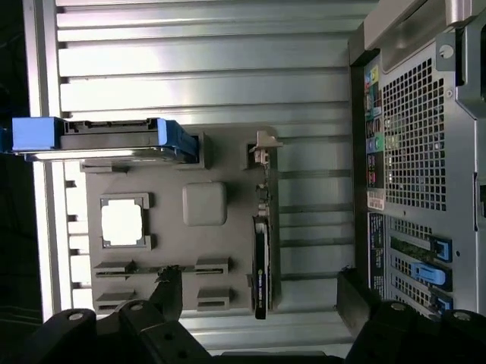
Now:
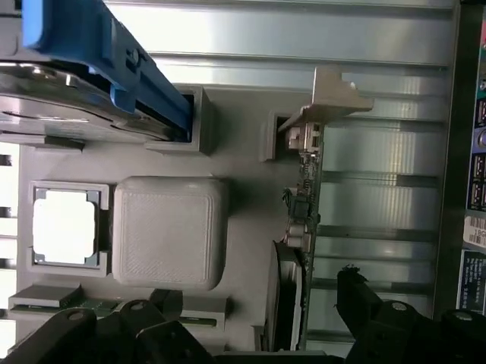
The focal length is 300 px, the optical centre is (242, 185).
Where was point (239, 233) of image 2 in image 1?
[232, 215]
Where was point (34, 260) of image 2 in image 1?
[103, 245]
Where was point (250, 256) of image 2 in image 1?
[240, 230]
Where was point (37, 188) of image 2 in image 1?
[102, 199]
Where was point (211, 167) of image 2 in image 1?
[210, 176]
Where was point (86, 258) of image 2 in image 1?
[137, 240]
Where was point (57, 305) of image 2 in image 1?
[123, 270]
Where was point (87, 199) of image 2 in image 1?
[135, 203]
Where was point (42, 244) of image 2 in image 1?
[108, 234]
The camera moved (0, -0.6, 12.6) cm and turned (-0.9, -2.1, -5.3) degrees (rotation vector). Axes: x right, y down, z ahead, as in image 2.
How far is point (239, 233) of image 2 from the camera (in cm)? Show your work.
Same point in image 1: (232, 215)
Lens distortion: small
Corrected for the turn = (232, 215) rotated by (0.9, 2.1, 5.3) degrees = (240, 210)
Parallax in y = 210 - 233 = -23 px
Pixels from centre = 210 - 185 = 25 px
Depth = (focal length * move down - pixels from centre * move ahead) / parallax = (300 * (-0.6) - 25 * 12.6) / (-23) = (-180 - 315) / (-23) = -495 / (-23) = 21.5 cm
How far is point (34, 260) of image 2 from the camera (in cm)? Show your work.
Same point in image 1: (103, 245)
Lens distortion: small
Corrected for the turn = (103, 245) rotated by (0.9, 2.1, 5.3) degrees = (112, 227)
Parallax in x = 112 - 34 = 78 px
Pixels from centre = 112 - 242 = -130 px
Depth = (focal length * move right - pixels from centre * move ahead) / parallax = (300 * 0 - (-130) * 12.6) / 78 = (0 - (-1638)) / 78 = 1638 / 78 = 21.0 cm
